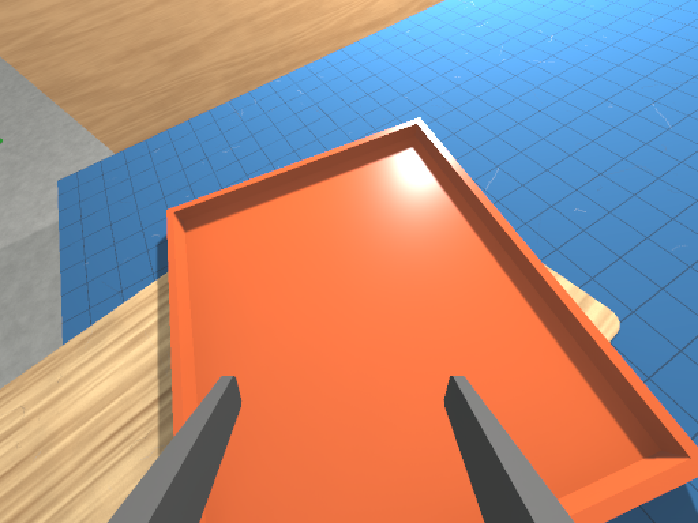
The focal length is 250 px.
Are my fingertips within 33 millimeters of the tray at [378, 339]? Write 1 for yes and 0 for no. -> 0
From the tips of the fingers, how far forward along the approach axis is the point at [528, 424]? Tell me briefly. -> 16 millimeters.
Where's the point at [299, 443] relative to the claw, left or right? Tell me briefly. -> Confirmed: left.
